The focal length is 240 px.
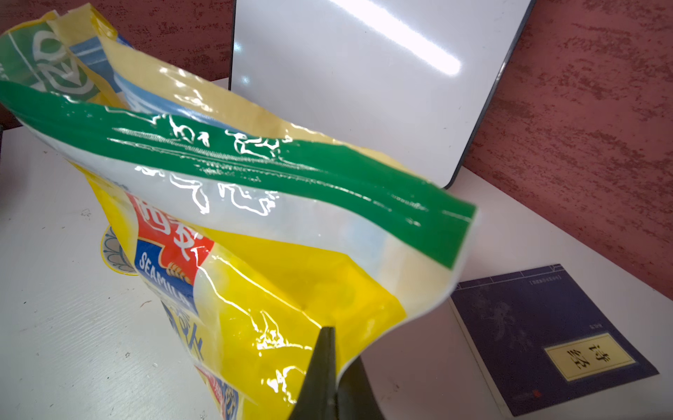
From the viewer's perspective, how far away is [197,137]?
0.11m

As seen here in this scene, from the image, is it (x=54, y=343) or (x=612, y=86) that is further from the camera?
(x=612, y=86)

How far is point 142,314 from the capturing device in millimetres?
279

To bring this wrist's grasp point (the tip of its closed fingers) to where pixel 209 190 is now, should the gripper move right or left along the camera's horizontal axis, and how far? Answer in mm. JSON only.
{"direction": "left", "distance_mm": 59}

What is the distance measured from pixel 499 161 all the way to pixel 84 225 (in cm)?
70.1

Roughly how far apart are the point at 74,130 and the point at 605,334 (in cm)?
50.9

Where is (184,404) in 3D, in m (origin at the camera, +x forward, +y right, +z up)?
(0.230, -0.145, -0.182)

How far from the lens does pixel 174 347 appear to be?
0.26 metres

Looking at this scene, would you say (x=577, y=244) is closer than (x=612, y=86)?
No

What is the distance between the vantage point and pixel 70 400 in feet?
0.75

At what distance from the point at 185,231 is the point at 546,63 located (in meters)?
0.49

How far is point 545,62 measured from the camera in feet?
1.12

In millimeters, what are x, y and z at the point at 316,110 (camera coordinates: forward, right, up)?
(390, -26, 147)

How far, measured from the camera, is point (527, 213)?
1.349ft

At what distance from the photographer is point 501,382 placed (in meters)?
0.25

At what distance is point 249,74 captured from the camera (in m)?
0.41

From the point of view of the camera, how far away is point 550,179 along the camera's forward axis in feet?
1.30

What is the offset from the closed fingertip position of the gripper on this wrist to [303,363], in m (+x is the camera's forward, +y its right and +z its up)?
(0.002, -0.013, -0.010)

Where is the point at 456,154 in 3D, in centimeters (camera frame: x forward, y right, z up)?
(33.8, 17.7, 6.9)

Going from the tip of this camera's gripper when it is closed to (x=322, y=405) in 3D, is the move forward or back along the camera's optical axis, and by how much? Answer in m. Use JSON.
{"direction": "back", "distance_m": 0.036}

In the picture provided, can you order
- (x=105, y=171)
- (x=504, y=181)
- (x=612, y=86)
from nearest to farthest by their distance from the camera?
(x=105, y=171), (x=612, y=86), (x=504, y=181)

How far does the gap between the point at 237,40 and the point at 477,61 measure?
1.226 feet

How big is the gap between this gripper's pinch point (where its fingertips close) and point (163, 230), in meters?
0.10

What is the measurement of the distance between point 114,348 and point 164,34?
66.7cm

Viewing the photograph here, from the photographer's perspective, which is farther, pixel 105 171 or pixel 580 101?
pixel 580 101

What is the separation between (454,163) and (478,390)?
0.26 meters

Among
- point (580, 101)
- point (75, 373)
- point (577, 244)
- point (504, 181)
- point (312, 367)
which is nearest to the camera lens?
point (312, 367)
